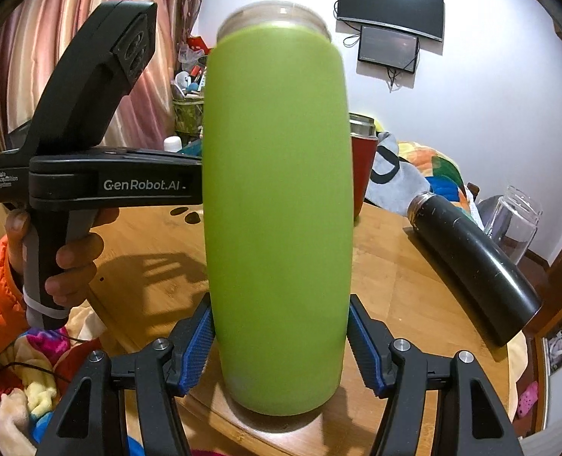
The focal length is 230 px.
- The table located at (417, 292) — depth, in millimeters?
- 194 mm
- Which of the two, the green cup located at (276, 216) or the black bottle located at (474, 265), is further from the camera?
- The black bottle
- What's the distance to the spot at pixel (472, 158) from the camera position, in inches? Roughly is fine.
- 48 in
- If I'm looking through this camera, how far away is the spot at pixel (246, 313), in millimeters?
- 82 mm
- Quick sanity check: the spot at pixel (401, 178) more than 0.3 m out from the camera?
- Yes
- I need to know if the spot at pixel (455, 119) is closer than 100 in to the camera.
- Yes
